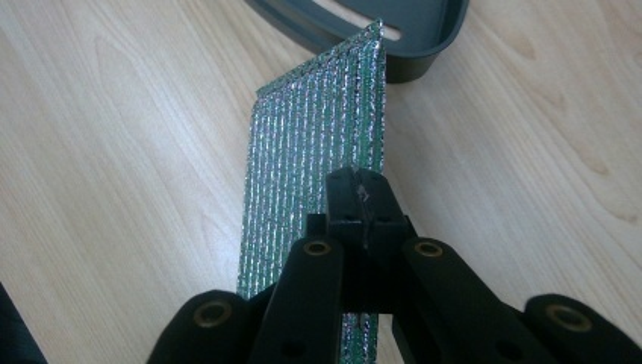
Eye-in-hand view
Q: the depth at the point at (418, 269)?
A: about 6.6cm
Q: Could you work out the distance between the point at (613, 52) and the dark fan-shaped slotted shelf tray at (424, 31)?
A: about 11.7cm
Q: What's the camera's distance to the dark fan-shaped slotted shelf tray at (424, 31)?
A: about 20.0cm
Q: Depth reading at the point at (442, 35)?
A: about 19.3cm
Q: Give the depth of the point at (109, 20) relative to the camera.
A: about 20.1cm
